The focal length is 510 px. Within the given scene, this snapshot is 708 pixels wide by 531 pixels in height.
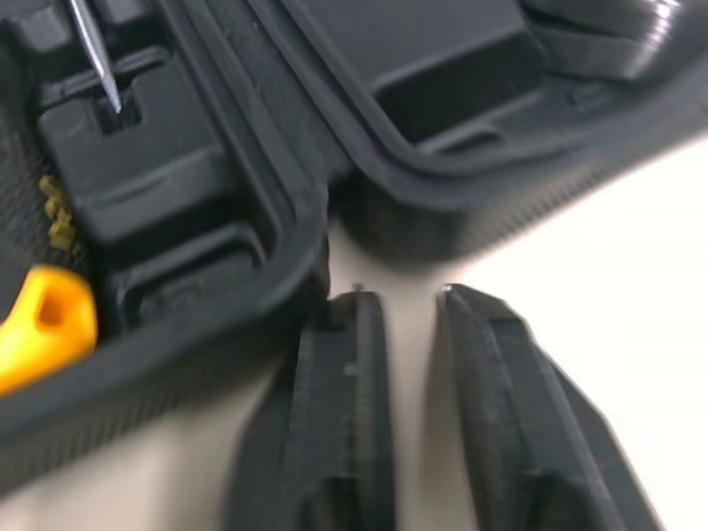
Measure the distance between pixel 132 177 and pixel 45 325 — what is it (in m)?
0.033

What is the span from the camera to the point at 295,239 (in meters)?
0.076

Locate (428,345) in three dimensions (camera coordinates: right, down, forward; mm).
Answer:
(13, 15, 95)

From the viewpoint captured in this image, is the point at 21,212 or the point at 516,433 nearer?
the point at 516,433

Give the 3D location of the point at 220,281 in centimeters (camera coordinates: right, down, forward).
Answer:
(-2.5, 0.3, 9.6)

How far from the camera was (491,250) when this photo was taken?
10.6 centimetres

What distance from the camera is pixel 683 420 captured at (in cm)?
8.8

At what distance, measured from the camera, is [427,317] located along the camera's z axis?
99mm

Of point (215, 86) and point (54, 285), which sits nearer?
point (54, 285)

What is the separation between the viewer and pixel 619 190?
0.361 ft

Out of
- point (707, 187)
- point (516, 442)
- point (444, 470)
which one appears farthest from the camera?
point (707, 187)

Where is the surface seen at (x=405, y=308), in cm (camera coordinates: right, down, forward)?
(1.0, 0.8, 10.0)

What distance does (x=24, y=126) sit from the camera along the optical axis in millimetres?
105

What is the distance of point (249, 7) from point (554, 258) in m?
0.084

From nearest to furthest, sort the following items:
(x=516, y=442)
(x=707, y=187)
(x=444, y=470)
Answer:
1. (x=516, y=442)
2. (x=444, y=470)
3. (x=707, y=187)

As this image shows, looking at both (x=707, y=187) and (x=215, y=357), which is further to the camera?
(x=707, y=187)

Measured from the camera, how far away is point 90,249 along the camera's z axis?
9.4 cm

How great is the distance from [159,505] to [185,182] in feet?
0.185

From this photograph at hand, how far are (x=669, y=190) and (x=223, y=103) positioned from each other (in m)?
0.096

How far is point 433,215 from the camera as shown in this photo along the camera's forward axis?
0.085m

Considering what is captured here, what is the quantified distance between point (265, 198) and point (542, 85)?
0.225 feet

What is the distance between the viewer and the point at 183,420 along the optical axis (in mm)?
95

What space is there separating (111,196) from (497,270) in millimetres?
76
